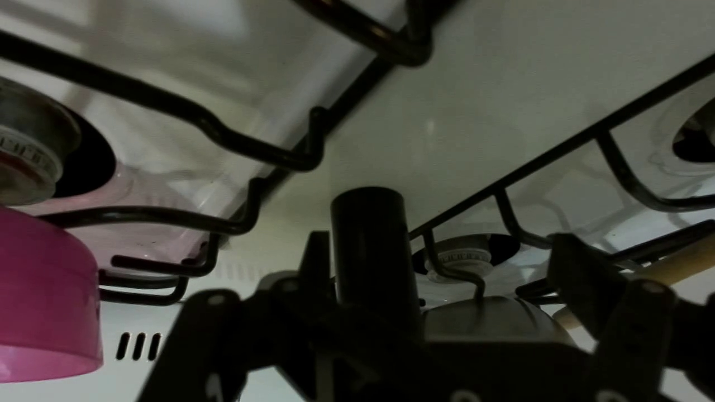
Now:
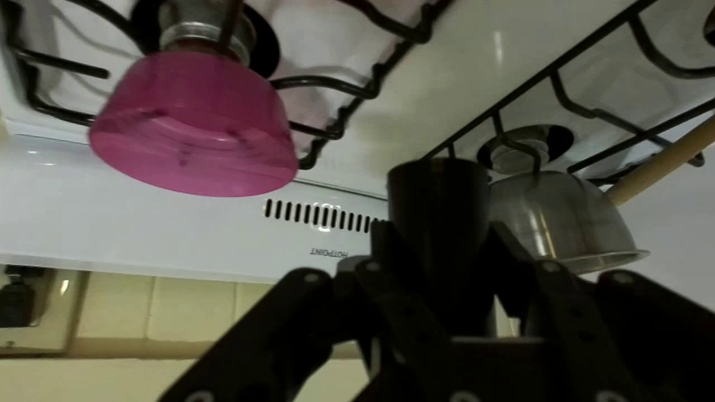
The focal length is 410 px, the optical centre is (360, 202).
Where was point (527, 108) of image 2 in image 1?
[466, 222]
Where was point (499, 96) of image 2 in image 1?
[429, 215]
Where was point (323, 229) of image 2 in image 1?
hidden
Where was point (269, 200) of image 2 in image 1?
[125, 334]
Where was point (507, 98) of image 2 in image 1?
[440, 217]
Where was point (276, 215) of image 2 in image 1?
[135, 355]
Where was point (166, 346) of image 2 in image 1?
out of view
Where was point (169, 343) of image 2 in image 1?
out of view
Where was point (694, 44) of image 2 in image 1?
[662, 159]
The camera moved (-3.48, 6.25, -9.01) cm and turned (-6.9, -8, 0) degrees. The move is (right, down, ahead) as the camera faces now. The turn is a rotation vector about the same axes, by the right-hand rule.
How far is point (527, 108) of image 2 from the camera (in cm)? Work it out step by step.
Match in image 1: (466, 222)
Lens distortion: small
Corrected for the turn = (466, 222) rotated by (6.9, 8, 0) degrees = (530, 172)
Disparity in y = 172 - 108 = 64 px
Pixels from centre = 172 - 202 = -30 px
Depth = (focal length * move down - pixels from centre * move ahead) / disparity = (410 * 6.25 - (-30) * (-9.01)) / 64 = (2562.5 - 270.3) / 64 = 2292.2 / 64 = 35.8 cm
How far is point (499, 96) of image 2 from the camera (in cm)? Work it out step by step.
Match in image 1: (429, 215)
Lens distortion: small
Corrected for the turn = (429, 215) rotated by (6.9, 8, 0) degrees = (490, 165)
Disparity in y = 165 - 96 = 69 px
Pixels from centre = 165 - 202 = -37 px
Depth = (focal length * move down - pixels from centre * move ahead) / disparity = (410 * 6.25 - (-37) * (-9.01)) / 69 = (2562.5 - 333.37) / 69 = 2229.13 / 69 = 32.3 cm
